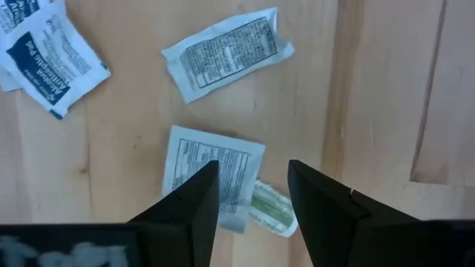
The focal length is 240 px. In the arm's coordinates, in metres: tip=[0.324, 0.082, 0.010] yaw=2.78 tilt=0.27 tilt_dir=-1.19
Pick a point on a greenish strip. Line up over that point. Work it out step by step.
Greenish strip: at (271, 206)
Where the gripper would land: (262, 165)
Offset right in the picture ≈ 0.006 m
Offset up in the picture ≈ -0.024 m
Picture right, in the arm's axes = (cos(yaw), sin(yaw)) = (cos(2.78), sin(2.78)) = (-0.935, 0.354)
Picture up, in the arm's axes = (-sin(yaw), cos(yaw)) = (-0.354, -0.935)
Move = offset right · picture right + offset up · picture up = 0.006 · (-0.935, 0.354) + (-0.024) · (-0.354, -0.935) = (0.003, 0.025) m
New position = tip + move = (0.324, 0.082) + (0.003, 0.025) = (0.327, 0.107) m
Distance to move = √(0.003² + 0.025²) = 0.025 m
Already lined up (within 0.02 m)? 0.025 ≥ 0.02, so no
